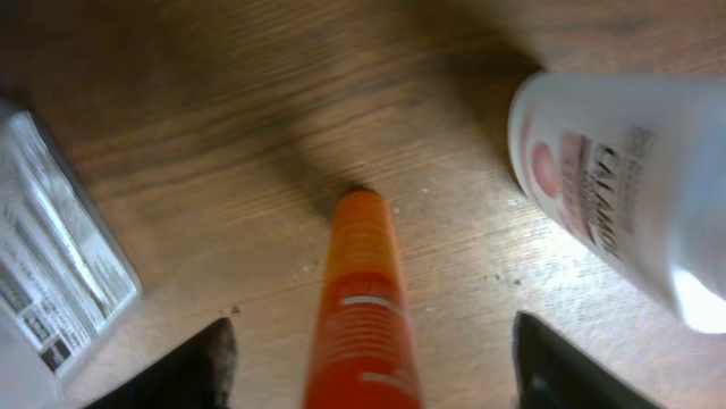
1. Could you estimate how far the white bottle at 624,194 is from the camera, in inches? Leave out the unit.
3.5
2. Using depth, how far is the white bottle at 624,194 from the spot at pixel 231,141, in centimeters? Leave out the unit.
15.0
